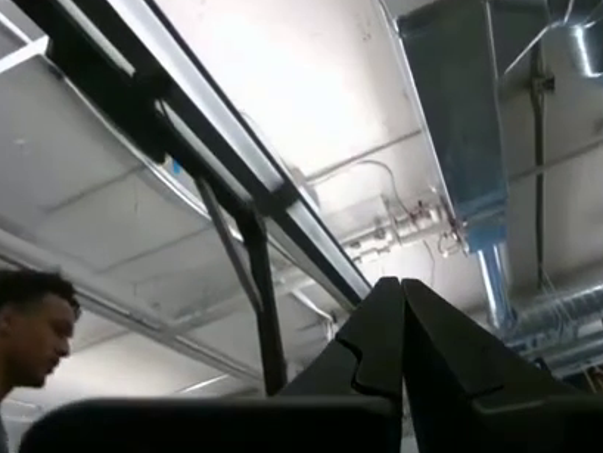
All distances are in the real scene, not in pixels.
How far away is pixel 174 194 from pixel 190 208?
0.139m

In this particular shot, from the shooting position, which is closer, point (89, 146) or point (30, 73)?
point (30, 73)

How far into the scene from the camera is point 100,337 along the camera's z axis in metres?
3.558

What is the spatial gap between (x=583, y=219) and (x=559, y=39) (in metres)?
1.712

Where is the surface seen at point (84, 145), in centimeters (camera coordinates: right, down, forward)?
(-100.9, -38.4, 238.0)

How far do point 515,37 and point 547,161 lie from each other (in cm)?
137.7

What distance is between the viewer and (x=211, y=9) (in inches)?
75.88

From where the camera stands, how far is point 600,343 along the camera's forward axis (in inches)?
168.65

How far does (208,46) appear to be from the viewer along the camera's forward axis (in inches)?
80.41

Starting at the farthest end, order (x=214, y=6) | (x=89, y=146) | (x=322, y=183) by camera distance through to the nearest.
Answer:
(x=322, y=183)
(x=89, y=146)
(x=214, y=6)

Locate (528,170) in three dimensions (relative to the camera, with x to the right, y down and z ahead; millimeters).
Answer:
(1485, -365, 2979)

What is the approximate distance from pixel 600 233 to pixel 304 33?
3022mm

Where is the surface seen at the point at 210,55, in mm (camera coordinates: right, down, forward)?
(-381, -728, 2079)

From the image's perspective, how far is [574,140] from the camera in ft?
9.290

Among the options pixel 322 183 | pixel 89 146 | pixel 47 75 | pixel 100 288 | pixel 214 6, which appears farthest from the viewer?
pixel 100 288

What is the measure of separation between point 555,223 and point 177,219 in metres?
2.696

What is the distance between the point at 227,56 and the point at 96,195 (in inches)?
43.01

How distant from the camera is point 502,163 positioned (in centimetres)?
233.8

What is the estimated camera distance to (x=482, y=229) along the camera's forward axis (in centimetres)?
279.9

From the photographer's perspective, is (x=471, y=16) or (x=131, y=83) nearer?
(x=131, y=83)

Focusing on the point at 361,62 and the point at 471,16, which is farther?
the point at 361,62

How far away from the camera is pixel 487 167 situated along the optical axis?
92.20 inches

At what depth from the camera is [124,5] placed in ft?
2.116
